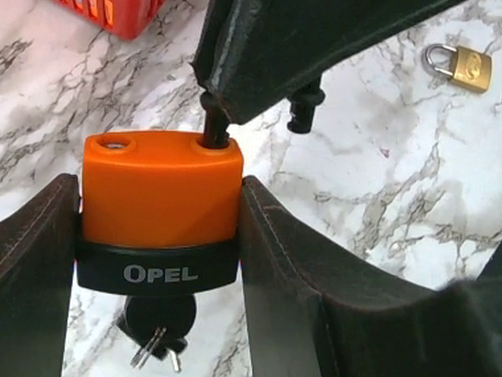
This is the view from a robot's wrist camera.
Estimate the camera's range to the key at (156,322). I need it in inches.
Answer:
I'd say 5.9 inches.
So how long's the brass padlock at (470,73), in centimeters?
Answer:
About 5.9 centimeters, I think.
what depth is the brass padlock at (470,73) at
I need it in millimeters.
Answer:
444 millimeters, roughly.
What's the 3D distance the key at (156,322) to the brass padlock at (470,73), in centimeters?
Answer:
Approximately 40.3 centimeters.
